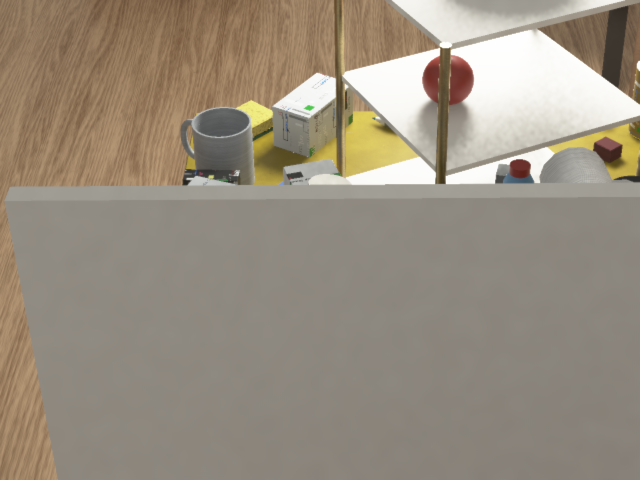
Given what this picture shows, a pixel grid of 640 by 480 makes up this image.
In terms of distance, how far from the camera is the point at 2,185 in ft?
10.83

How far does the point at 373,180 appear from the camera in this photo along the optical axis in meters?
2.02

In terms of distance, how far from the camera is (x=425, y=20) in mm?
1655

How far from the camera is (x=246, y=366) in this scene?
1147 mm

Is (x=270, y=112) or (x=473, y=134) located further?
(x=270, y=112)

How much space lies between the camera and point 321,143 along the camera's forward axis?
2.11m

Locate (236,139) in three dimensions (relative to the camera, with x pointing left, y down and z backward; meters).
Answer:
(0.122, -0.147, -1.960)

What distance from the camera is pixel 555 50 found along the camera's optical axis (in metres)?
1.97

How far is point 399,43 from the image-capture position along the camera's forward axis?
386.2 centimetres

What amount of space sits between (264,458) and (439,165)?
1.962 feet

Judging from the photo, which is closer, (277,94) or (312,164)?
(312,164)

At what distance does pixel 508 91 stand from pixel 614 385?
0.79 meters

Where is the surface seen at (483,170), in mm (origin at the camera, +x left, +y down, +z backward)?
(-248, -105, -2039)

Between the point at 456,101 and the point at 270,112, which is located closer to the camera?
the point at 456,101

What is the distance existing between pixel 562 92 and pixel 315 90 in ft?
1.41

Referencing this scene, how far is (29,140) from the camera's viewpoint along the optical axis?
11.387ft

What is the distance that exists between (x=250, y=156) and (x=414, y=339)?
0.92m
